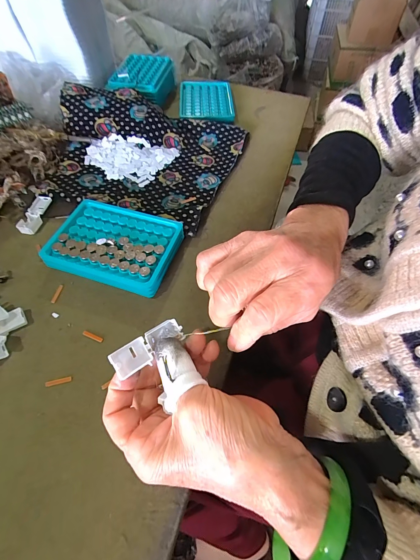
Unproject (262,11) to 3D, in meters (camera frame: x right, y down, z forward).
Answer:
(0.249, -1.275, 1.336)

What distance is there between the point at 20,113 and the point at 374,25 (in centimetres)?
159.3

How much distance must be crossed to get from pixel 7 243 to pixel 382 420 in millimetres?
426

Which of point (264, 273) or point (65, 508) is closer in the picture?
point (264, 273)

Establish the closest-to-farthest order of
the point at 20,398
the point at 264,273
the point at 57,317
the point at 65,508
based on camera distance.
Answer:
the point at 264,273
the point at 65,508
the point at 20,398
the point at 57,317

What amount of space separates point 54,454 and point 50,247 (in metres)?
0.198

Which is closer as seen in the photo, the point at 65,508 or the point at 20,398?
the point at 65,508

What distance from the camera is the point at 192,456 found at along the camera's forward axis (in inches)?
6.32

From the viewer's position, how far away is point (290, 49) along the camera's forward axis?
164.6cm

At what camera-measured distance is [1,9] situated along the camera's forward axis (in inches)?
16.45

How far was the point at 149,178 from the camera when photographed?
40.5 centimetres

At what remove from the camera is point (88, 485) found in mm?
211

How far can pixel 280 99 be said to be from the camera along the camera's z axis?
1.846ft

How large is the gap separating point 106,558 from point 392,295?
25.8 centimetres

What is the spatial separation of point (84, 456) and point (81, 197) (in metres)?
0.297

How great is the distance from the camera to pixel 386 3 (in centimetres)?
125.0

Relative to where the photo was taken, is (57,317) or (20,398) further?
(57,317)

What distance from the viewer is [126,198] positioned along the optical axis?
0.378 metres

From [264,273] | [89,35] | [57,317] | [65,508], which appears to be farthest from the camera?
[89,35]

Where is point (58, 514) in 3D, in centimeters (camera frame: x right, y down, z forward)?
(-10.9, 16.8, 20.2)

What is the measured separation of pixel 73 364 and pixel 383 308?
0.259m

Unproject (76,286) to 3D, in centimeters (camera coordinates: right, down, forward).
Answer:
(-14.6, 0.8, 30.9)

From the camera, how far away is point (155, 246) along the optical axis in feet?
1.008
